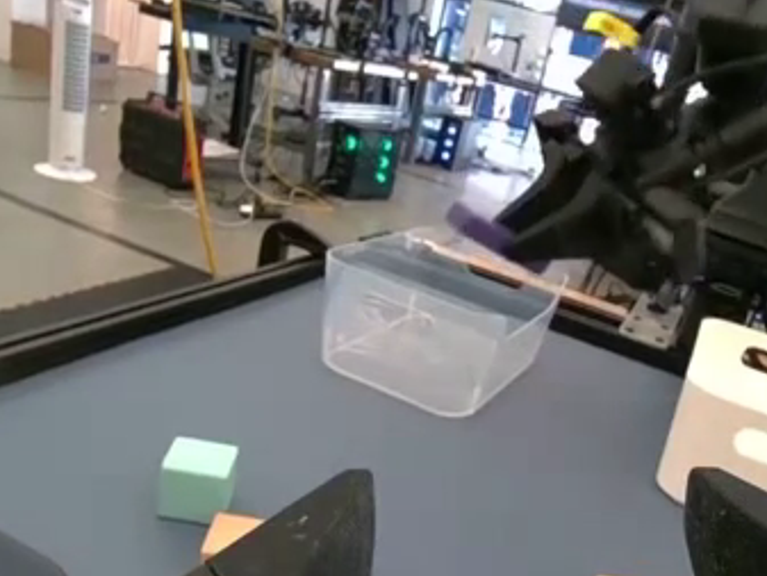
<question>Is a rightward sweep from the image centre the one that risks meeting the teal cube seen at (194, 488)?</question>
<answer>No.</answer>
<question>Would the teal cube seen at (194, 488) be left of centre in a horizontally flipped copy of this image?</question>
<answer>No.</answer>
